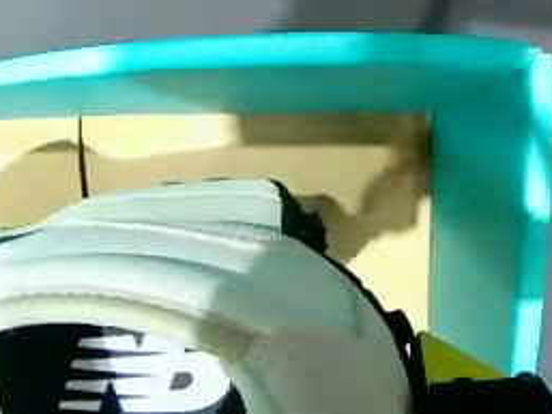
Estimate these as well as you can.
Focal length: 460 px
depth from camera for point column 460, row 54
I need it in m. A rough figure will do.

0.10 metres

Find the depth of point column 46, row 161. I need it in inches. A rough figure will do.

11 inches

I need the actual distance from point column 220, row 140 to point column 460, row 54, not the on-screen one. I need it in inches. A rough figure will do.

7 inches

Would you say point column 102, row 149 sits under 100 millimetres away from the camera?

no

